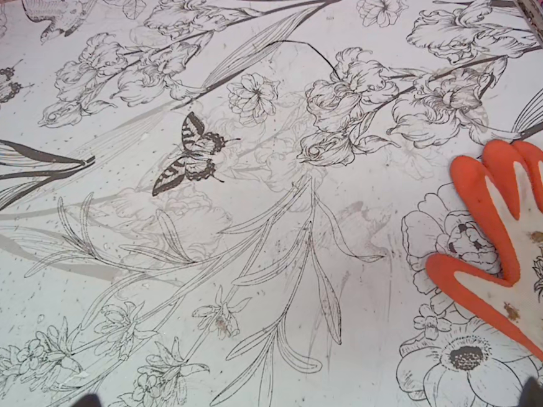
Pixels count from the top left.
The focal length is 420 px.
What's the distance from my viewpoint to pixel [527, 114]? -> Approximately 36.0cm
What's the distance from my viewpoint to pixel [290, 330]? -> Approximately 32.2cm
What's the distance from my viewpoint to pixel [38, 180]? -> Approximately 43.1cm
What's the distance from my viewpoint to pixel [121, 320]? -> Approximately 35.1cm
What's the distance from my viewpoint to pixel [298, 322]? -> Approximately 32.2cm
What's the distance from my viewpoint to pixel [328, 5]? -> Approximately 47.0cm
